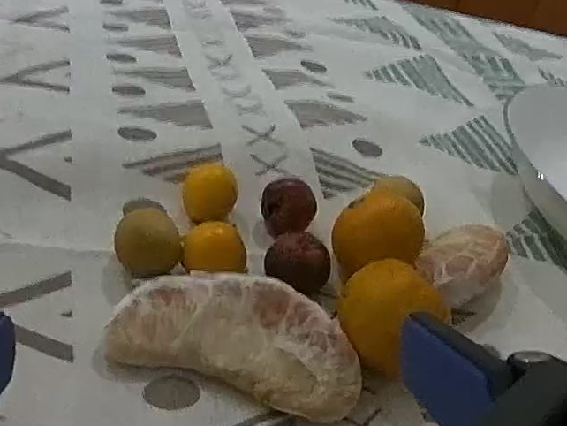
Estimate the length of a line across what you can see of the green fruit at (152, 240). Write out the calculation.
Physical span: about 2.6 cm
Edge pixels: (114, 249), (181, 234)
Span in pixels = sqrt((181 - 114)^2 + (249 - 234)^2) = 69 px
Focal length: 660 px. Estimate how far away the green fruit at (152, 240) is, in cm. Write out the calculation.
Depth = focal length * physical span / span in pixels = 660 * 2.6 / 69 = 24.9 cm
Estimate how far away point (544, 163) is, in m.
0.360
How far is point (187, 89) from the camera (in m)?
0.366
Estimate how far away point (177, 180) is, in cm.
29.7
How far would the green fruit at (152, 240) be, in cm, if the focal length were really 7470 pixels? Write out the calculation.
Depth = focal length * physical span / span in pixels = 7470 * 2.6 / 69 = 281.5 cm
